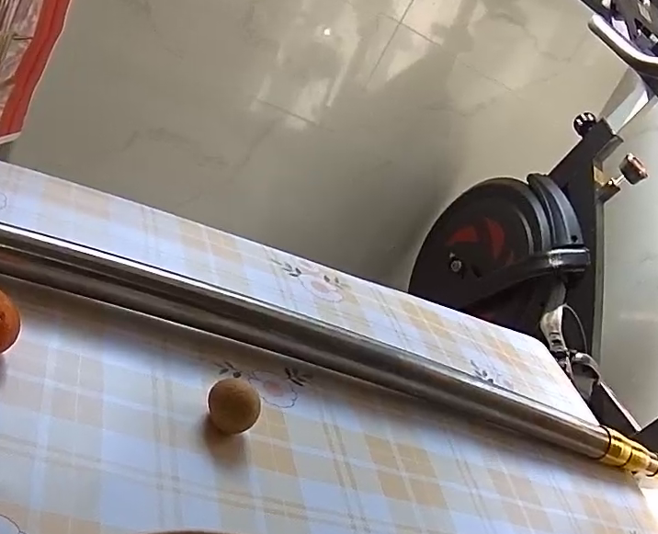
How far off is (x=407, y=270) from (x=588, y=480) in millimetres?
1304

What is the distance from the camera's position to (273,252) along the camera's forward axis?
56.8 centimetres

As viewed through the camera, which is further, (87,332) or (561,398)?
(561,398)

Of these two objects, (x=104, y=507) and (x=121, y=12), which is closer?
(x=104, y=507)

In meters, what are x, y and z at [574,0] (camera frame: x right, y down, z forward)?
(0.632, -0.673, 1.546)

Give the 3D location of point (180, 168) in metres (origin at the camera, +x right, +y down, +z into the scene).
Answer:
(-0.322, -0.225, 1.512)

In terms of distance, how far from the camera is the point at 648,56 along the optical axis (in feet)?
3.123

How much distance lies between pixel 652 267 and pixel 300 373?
123.5cm

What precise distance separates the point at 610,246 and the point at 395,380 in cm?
114.9

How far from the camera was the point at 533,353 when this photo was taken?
710mm

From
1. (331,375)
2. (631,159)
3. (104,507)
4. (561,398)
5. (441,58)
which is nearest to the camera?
(104,507)

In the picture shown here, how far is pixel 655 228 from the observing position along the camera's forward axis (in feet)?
4.688

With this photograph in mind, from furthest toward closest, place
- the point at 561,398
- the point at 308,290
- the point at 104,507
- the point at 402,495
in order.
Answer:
the point at 561,398 → the point at 308,290 → the point at 402,495 → the point at 104,507

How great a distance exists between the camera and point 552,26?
157.3 cm

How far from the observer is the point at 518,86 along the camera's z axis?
5.368 feet

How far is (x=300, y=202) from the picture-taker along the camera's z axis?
1.652 m

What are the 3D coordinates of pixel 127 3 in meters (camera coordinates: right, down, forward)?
(-0.371, -0.548, 1.284)

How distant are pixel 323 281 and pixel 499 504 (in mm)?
230

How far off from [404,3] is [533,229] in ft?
1.845

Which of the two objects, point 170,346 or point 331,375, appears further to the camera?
point 331,375

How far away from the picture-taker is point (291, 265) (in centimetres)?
56.4

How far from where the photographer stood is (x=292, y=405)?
394 millimetres

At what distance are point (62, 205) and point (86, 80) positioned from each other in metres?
0.987
